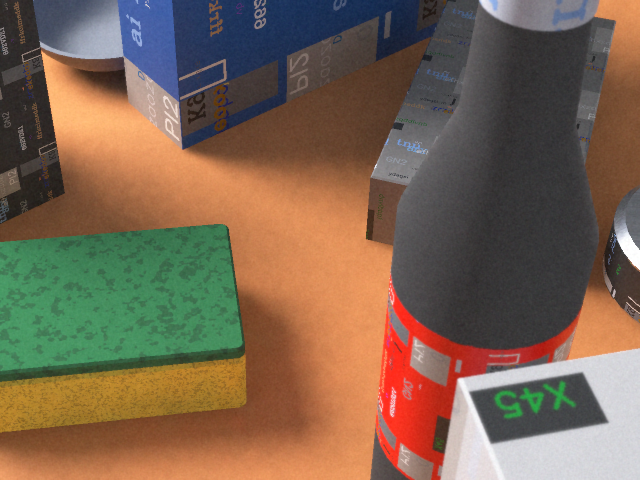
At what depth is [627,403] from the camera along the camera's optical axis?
0.252 meters

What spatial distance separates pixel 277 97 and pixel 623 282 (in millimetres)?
211

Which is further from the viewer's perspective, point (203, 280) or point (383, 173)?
point (383, 173)

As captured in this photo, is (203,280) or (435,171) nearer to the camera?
(435,171)

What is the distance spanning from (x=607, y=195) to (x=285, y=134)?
0.166 meters

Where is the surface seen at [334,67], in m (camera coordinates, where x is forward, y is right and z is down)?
(0.617, 0.008, -0.094)

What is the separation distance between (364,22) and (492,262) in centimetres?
32.6

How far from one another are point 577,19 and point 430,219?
72mm

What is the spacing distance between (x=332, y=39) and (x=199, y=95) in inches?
3.38

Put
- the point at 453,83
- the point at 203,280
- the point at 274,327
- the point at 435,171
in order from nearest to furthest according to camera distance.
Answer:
the point at 435,171, the point at 203,280, the point at 274,327, the point at 453,83

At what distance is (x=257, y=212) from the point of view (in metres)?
0.544

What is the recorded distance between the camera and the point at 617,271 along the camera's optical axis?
493 mm

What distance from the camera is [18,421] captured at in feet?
1.443

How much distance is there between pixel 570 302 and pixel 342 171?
25.3 cm

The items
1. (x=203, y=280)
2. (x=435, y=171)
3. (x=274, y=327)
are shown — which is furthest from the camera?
(x=274, y=327)

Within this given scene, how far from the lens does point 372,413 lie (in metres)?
0.457

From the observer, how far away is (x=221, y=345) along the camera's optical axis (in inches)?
17.02

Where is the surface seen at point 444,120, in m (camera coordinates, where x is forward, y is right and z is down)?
(0.536, 0.059, -0.056)

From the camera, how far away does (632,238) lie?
486 mm

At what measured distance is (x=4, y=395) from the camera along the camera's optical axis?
428 millimetres

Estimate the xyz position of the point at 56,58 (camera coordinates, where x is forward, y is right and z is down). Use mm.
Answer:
(603, -140, -96)

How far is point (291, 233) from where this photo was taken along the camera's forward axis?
0.533 metres

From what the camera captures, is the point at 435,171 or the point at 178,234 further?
the point at 178,234
